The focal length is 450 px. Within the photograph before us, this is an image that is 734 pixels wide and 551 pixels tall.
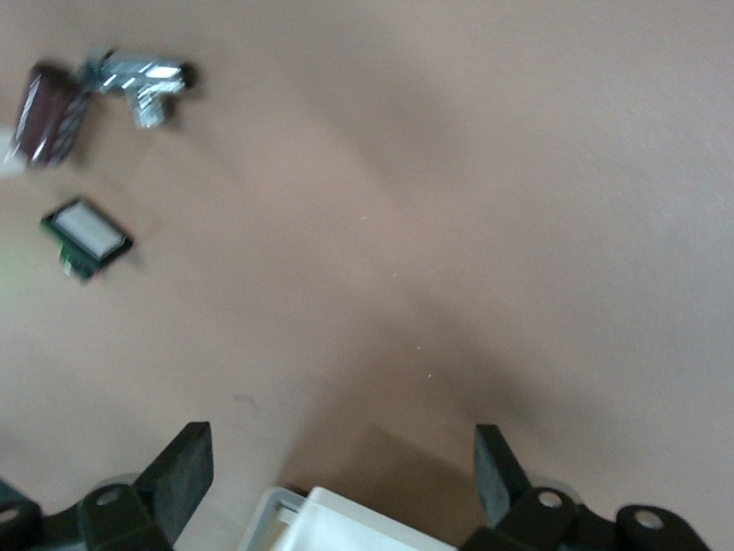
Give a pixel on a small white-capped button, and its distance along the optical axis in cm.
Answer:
[86, 238], 30.8 cm

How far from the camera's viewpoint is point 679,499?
321mm

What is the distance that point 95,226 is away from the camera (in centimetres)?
31.5

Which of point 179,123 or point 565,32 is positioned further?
point 179,123

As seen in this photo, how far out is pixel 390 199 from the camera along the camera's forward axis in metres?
0.262

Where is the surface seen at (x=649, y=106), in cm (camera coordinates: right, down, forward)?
(13.0, -8.1, 20.4)

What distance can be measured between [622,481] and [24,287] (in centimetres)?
52.3

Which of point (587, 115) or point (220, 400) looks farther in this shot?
point (220, 400)

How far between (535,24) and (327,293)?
19.6 centimetres

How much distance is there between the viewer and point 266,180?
0.277m

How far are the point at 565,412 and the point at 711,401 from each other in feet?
0.278

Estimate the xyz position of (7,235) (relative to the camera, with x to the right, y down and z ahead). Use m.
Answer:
(-0.303, -0.037, 0.368)

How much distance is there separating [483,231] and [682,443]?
7.99 inches

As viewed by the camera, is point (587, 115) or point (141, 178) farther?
point (141, 178)

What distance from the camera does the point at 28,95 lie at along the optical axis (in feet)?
0.863

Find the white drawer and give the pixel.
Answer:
[333,521]

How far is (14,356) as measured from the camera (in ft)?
1.509

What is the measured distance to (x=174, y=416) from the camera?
43.8 cm

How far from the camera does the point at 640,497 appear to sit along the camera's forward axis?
33.0cm
